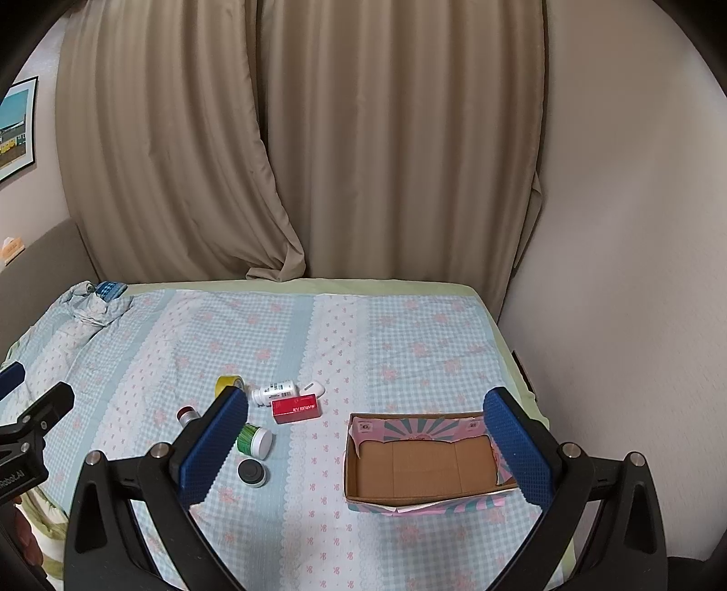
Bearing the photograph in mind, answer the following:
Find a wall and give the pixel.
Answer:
(627, 255)

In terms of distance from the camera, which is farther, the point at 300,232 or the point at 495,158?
the point at 300,232

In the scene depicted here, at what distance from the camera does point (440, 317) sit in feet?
2.73

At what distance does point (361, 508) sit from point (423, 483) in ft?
0.44

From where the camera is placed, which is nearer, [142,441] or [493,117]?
[142,441]

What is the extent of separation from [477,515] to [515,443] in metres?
0.48

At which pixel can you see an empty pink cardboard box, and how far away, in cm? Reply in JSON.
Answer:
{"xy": [427, 459], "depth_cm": 49.2}

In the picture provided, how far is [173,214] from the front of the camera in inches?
34.68

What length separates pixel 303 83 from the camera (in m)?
0.67

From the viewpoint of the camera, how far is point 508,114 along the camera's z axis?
0.63 m

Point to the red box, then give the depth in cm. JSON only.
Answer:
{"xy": [298, 408], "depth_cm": 55.6}

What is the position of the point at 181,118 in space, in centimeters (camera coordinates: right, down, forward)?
(-65.5, -68.9, 65.7)

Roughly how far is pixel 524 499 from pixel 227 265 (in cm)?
126.7

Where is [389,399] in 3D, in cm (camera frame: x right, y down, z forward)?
(5.8, 20.4, 61.5)

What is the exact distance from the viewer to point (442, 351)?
2.367 feet

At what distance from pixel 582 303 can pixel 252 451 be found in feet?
2.85

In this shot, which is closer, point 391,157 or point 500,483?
point 500,483

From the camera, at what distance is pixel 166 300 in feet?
2.89

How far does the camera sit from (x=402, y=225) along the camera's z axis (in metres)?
0.96

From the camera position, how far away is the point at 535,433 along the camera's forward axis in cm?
7.1
